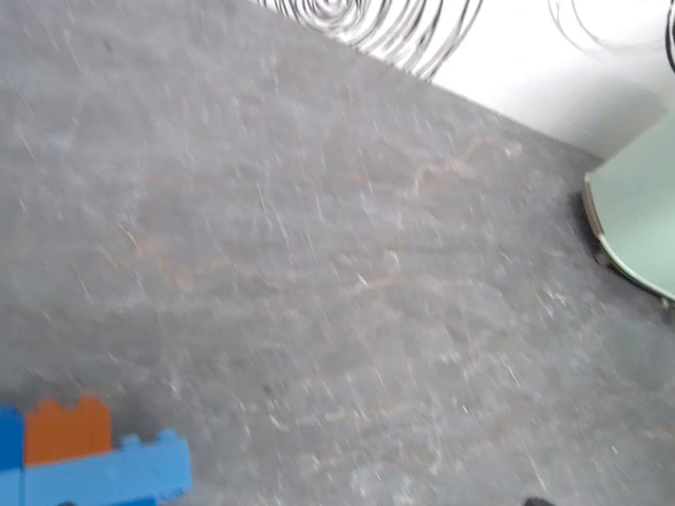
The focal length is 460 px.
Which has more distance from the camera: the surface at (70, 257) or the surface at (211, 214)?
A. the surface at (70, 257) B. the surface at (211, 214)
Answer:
B. the surface at (211, 214)
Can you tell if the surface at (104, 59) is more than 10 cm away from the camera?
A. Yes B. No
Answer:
A. Yes
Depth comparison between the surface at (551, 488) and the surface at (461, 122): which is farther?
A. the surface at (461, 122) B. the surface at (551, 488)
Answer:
A. the surface at (461, 122)
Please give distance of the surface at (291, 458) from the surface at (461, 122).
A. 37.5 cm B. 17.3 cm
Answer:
A. 37.5 cm
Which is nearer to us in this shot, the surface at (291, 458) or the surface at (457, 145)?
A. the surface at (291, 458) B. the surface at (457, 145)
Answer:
A. the surface at (291, 458)
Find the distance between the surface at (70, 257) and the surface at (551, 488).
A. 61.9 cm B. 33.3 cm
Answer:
B. 33.3 cm
